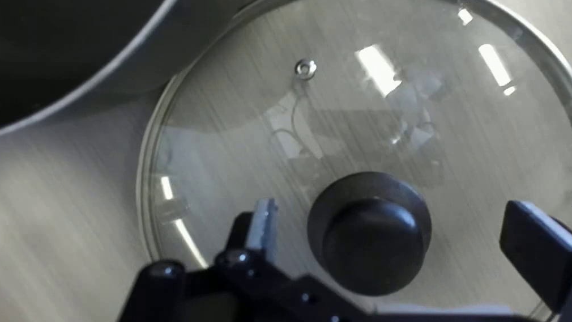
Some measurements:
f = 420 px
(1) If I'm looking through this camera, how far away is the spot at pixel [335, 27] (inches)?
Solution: 8.6
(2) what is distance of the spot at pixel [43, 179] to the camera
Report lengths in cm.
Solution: 25.1
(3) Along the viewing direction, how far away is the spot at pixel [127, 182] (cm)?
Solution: 24.5
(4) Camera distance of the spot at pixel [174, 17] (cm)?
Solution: 12.2
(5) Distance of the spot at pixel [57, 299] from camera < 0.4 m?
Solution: Yes.
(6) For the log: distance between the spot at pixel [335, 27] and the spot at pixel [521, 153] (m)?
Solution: 0.121
